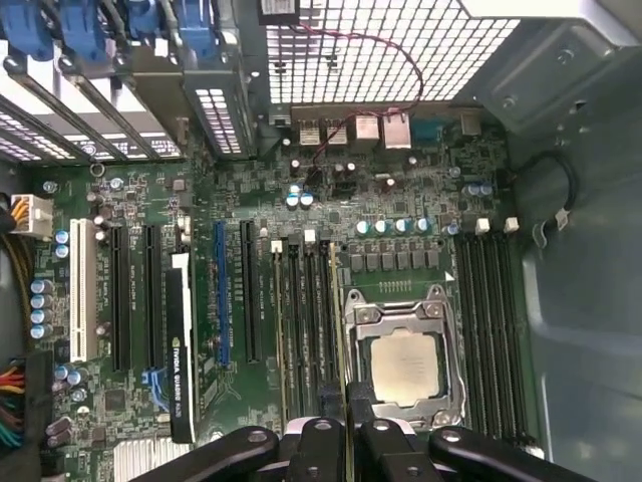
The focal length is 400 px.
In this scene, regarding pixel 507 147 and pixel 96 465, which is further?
pixel 507 147

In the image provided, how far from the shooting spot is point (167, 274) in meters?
0.189

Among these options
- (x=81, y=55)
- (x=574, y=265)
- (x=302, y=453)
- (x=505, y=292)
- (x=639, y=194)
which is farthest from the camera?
(x=505, y=292)

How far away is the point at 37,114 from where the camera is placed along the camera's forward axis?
0.189 m

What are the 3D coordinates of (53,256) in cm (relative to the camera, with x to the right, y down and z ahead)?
(-16.8, 0.6, 24.9)

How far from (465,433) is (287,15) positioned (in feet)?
0.483

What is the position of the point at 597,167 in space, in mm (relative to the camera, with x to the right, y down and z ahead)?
(148, -42, 209)

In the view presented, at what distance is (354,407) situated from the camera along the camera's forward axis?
0.136 metres

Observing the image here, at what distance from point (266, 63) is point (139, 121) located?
0.072m

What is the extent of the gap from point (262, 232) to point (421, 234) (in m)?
0.108

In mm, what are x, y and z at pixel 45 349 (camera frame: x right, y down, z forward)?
(-166, 63, 239)

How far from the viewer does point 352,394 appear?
0.149 m

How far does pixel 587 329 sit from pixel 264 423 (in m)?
0.200

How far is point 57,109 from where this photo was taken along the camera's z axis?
18.6cm

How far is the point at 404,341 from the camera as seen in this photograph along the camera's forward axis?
10.12 inches

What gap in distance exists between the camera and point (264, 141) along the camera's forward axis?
26.6 centimetres

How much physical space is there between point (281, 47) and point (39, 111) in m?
0.118

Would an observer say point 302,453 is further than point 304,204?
No

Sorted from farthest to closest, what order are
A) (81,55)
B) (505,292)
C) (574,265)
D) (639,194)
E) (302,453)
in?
(505,292)
(574,265)
(639,194)
(81,55)
(302,453)

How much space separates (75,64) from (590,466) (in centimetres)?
32.8

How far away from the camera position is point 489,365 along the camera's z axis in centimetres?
26.4

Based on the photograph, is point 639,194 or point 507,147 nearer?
point 639,194

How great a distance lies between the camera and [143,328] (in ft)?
0.821
